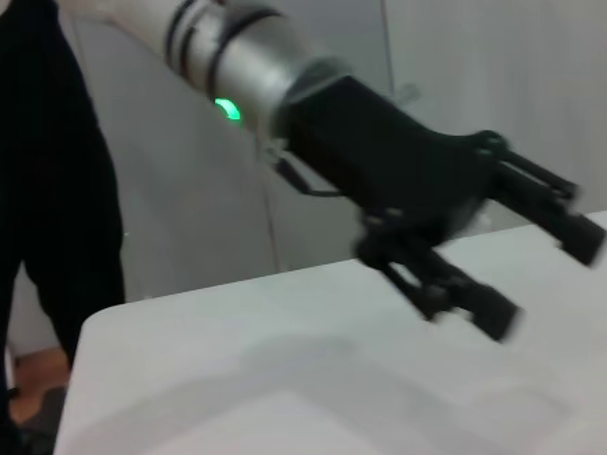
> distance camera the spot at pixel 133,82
about 180 centimeters
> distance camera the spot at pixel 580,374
about 54 centimeters
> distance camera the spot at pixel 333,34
about 191 centimeters
